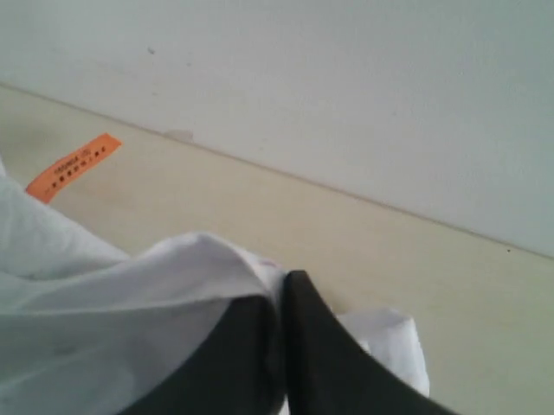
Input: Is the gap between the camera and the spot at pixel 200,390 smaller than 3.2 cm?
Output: No
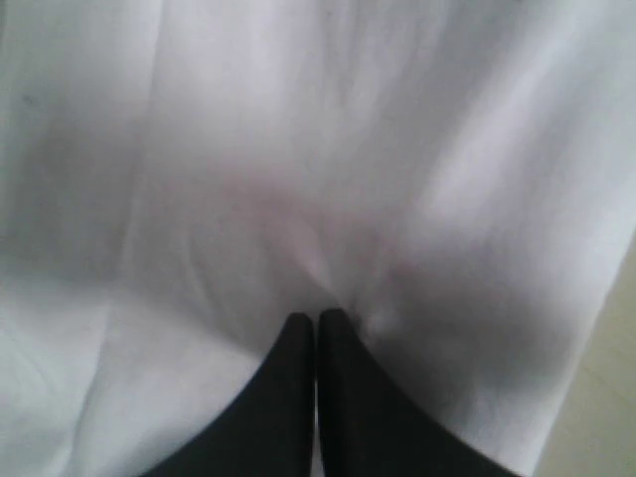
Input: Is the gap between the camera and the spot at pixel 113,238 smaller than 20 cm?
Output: Yes
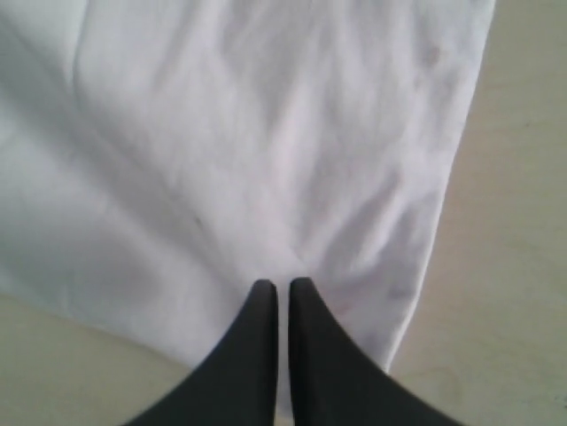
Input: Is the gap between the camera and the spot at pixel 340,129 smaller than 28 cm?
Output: Yes
